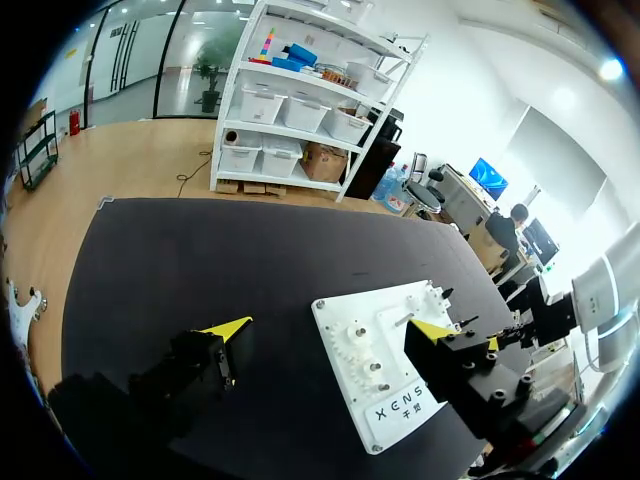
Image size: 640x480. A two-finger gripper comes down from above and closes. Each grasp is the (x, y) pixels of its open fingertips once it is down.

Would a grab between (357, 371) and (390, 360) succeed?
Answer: Yes

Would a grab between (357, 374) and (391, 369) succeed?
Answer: No

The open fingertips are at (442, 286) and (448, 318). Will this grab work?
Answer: Yes

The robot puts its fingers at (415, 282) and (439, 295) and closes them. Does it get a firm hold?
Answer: No

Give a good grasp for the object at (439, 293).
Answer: [[428, 285], [447, 313]]

